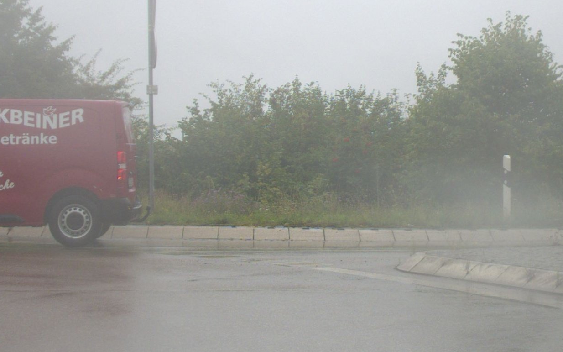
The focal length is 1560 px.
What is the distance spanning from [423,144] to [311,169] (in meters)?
5.31

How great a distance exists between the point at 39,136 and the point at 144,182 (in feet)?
4.77

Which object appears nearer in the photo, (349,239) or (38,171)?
(38,171)

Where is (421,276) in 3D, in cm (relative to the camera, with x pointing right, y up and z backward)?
(142, -102, -1591)

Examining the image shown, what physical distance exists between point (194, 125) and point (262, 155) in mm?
1522

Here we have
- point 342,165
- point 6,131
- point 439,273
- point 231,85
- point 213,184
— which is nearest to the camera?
point 439,273

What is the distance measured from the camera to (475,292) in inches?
616

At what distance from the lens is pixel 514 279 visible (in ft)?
49.1

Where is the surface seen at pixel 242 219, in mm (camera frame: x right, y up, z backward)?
(-574, -641, -23310)

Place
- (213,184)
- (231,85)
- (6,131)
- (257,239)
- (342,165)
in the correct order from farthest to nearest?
(231,85)
(342,165)
(213,184)
(257,239)
(6,131)

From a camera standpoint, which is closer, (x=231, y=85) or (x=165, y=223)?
(x=165, y=223)

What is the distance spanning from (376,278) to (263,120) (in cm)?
1594

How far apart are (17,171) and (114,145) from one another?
1267mm

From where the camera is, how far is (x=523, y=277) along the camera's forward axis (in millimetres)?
14734

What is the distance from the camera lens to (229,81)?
38239 millimetres

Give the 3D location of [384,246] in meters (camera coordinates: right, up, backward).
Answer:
(1.50, -1.02, -22.78)

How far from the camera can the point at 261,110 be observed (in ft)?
125

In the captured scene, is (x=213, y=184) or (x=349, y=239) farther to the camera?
(x=213, y=184)

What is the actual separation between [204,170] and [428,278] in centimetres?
1567

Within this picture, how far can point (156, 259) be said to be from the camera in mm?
18059

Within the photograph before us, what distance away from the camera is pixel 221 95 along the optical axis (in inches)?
1498

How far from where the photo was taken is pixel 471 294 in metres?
15.6

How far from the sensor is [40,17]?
3091 centimetres
